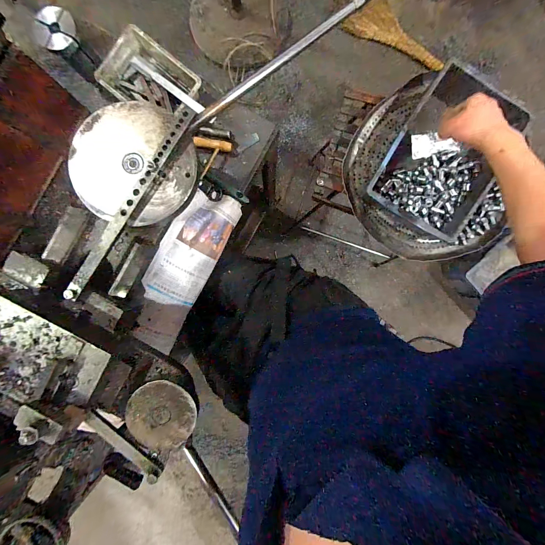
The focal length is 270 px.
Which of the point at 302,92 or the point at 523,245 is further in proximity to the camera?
the point at 302,92

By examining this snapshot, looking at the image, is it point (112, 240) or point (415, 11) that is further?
point (415, 11)

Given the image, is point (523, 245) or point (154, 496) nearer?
point (523, 245)

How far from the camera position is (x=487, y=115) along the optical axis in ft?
1.31

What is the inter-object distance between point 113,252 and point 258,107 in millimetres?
1129

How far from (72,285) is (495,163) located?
63.1 centimetres

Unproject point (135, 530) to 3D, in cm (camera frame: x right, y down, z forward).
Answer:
(-64.3, 120.8, 124.6)

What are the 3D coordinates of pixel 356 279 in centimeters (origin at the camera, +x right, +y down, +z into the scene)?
(40.9, 3.4, 129.0)

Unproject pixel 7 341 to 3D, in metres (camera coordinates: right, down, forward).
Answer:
(-0.350, 0.090, 0.351)

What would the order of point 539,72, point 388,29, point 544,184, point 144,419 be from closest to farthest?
point 544,184
point 144,419
point 388,29
point 539,72

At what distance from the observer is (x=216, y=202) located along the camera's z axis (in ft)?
1.77

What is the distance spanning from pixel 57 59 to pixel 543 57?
209.1 centimetres

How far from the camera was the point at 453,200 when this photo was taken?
550 mm

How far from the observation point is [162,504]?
1.26 meters

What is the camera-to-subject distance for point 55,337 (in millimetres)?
354

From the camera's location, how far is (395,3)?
4.311 feet

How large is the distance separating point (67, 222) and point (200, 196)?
227mm

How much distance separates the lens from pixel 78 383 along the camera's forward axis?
13.97 inches

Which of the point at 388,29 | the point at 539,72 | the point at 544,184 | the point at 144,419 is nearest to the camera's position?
the point at 544,184

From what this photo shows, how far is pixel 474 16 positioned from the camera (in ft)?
4.10

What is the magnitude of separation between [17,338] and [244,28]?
155.6cm

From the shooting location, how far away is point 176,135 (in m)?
0.40

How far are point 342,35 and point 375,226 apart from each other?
1.15 meters
